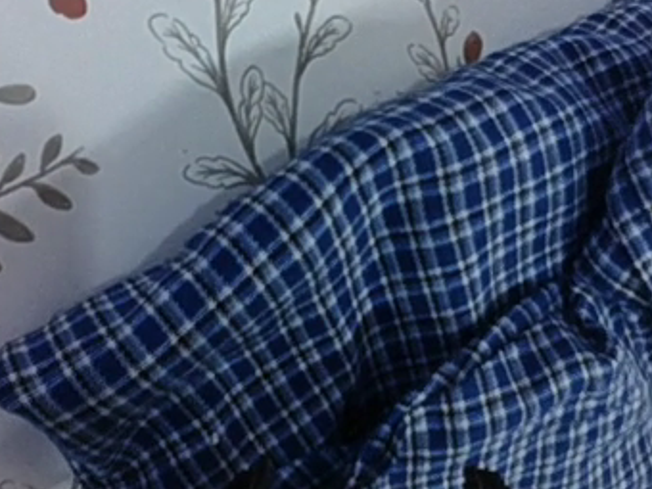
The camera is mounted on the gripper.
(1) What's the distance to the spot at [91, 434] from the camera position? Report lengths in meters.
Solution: The depth is 0.100m.
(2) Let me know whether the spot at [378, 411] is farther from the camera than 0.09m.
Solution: yes
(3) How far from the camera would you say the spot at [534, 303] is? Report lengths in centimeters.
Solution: Depth: 12.2cm.
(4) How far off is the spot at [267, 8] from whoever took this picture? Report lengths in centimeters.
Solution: That's 11.7cm.
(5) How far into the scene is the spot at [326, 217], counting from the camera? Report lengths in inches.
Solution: 4.1in or so.
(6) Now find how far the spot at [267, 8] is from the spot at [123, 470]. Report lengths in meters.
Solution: 0.088m
